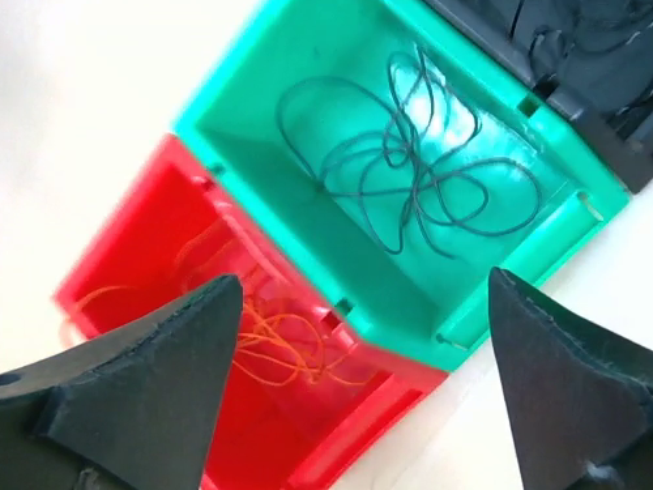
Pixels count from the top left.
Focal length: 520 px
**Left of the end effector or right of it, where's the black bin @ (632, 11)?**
right

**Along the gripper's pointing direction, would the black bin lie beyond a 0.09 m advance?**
yep

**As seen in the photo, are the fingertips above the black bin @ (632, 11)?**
nope

